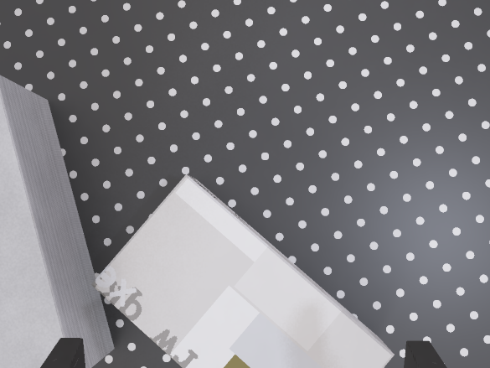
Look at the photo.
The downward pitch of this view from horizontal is 86°.
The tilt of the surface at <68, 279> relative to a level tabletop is 90°.
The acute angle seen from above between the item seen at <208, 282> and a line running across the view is 41°.
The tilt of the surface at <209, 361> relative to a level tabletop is 0°.
